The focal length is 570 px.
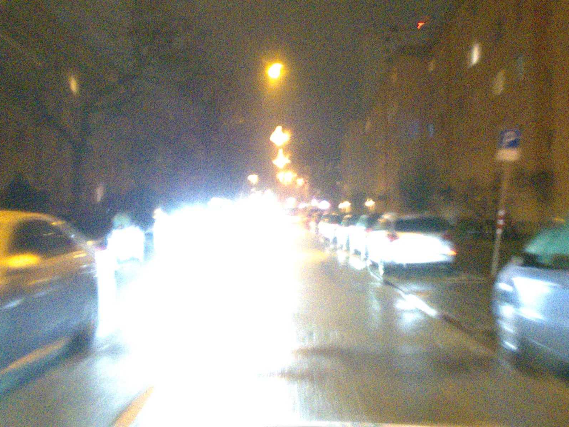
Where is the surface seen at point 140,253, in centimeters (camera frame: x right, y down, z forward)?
(-474, 126, 1917)

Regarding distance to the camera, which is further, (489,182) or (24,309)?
(489,182)

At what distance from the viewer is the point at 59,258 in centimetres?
528

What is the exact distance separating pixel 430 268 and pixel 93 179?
46.9m

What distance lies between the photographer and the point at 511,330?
20.9ft

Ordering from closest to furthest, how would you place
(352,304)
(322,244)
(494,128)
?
(352,304), (494,128), (322,244)

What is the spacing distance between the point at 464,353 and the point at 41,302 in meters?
4.44

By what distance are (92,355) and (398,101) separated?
49.9 meters

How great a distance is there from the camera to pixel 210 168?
251ft

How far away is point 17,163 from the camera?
39.5 meters

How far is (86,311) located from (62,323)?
721 millimetres

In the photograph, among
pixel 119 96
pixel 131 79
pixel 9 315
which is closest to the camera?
pixel 9 315

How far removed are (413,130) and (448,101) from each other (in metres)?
8.52

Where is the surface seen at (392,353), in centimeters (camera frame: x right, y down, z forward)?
(119, 148, 634)

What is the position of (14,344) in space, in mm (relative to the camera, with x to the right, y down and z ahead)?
(-2086, 969, 4542)

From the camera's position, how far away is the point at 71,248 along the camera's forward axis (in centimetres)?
585

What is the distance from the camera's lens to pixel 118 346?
258 inches

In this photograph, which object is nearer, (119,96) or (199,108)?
(119,96)

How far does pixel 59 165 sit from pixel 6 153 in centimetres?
894

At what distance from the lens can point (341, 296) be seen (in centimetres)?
1057

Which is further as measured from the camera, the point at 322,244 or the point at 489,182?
the point at 322,244

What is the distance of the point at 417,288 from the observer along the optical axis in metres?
13.4

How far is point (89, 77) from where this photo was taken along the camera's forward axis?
23.8 meters
